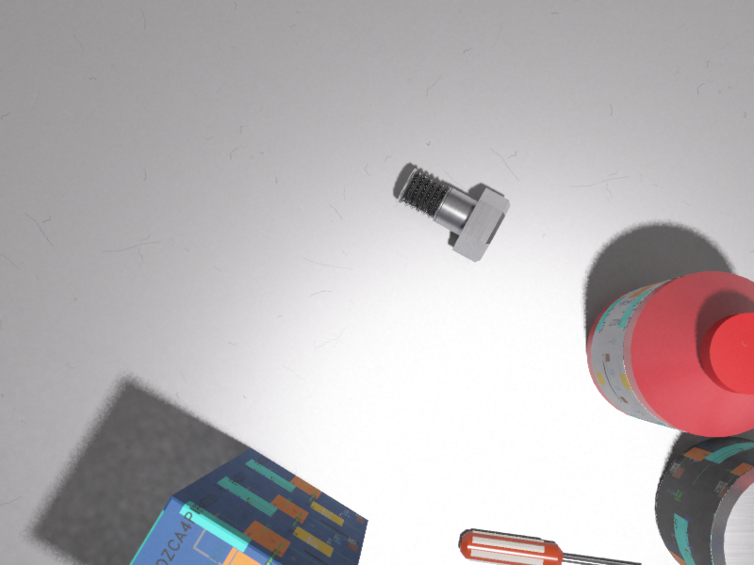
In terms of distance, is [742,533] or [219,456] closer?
[742,533]

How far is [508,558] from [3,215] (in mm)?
314

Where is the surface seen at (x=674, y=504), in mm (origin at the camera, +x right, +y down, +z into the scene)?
(140, 105, 524)

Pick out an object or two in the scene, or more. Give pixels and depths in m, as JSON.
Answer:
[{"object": "bottle", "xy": [680, 353], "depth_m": 0.435}]

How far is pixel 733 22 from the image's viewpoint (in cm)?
57.9

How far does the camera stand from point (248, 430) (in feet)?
1.875

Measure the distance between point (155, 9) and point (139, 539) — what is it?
0.907 ft

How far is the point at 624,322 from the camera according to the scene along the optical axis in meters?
0.484

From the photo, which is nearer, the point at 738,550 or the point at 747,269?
the point at 738,550

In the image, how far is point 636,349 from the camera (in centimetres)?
45.5

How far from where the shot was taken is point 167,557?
0.374 metres

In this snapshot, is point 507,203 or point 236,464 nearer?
point 236,464

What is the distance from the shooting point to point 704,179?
574mm

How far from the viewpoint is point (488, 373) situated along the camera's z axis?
570 mm

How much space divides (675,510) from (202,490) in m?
0.233

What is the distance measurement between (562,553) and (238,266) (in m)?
0.219

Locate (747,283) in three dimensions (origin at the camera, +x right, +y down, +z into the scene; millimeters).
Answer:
(152, 1, 454)

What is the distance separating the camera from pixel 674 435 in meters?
0.566
